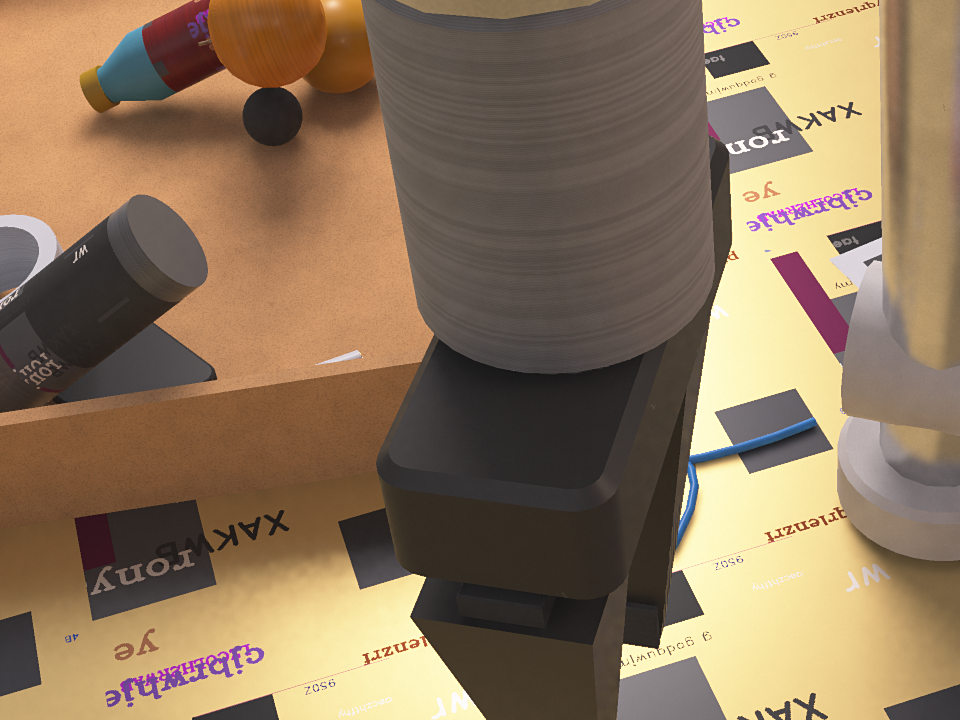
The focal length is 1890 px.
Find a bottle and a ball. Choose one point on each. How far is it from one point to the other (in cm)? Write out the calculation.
Bottle: pixel (155, 60), depth ≈ 126.5 cm
Ball: pixel (272, 116), depth ≈ 123.6 cm
Offset across the image ≈ 9.1 cm
Depth offset = 126.5 − 123.6 = 2.9 cm
Total distance = √(offset across the image² + depth offset²) = √(9.1² + 2.9²) = 9.6 cm
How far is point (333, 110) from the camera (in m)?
1.29
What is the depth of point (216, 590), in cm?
98.1
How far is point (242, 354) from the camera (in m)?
1.11
